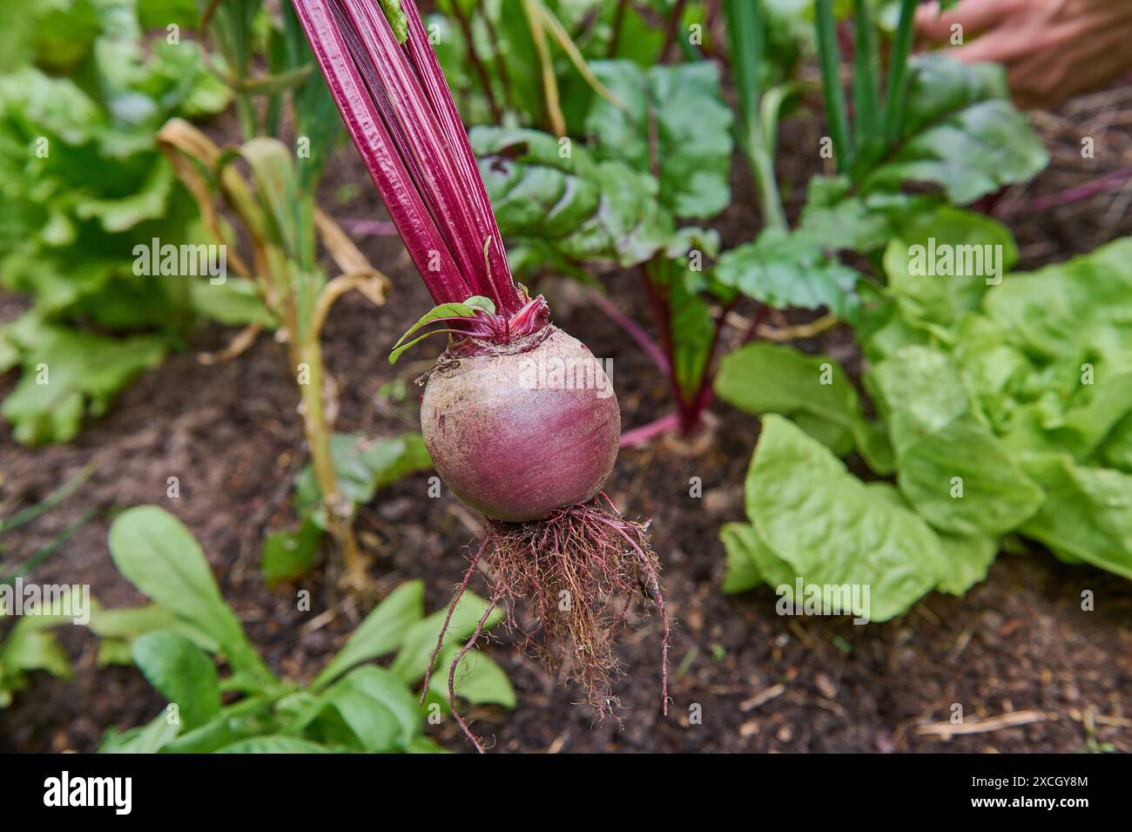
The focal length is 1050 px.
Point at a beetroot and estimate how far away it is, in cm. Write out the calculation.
Location: (523, 426)
Edges: (426, 435), (621, 416)
Apparent size = √((621 - 426)² + (435 - 416)²) = 196 px
Physical size ≈ 6.9 cm
Depth = focal length · physical size / apparent size = 1050 · 6.9 / 196 = 37.0 cm
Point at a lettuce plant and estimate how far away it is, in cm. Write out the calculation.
Location: (259, 689)
Edges: (91, 621), (509, 706)
Apparent size = √((509 - 91)² + (706 - 621)²) = 427 px
Physical size ≈ 19.3 cm
Depth = focal length · physical size / apparent size = 1050 · 19.3 / 427 = 47.5 cm
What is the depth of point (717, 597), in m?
0.541
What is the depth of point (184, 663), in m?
0.433
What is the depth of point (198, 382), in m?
0.687
